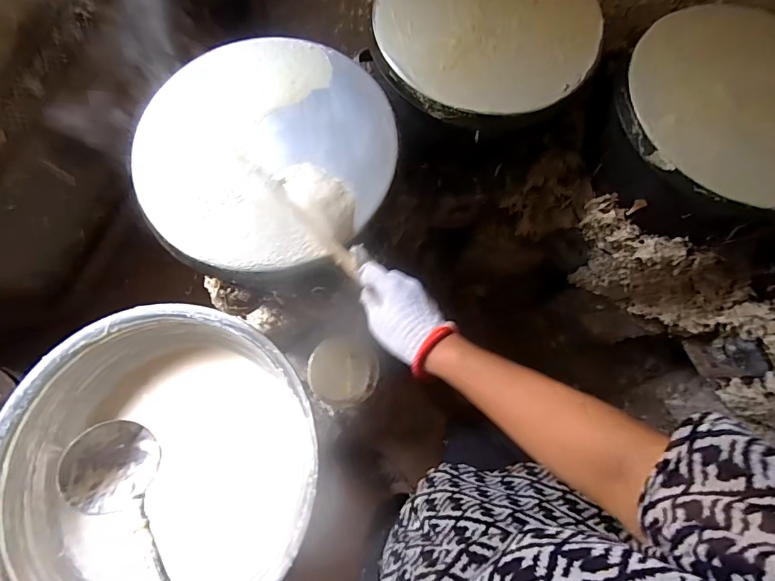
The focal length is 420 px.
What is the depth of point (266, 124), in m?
0.566
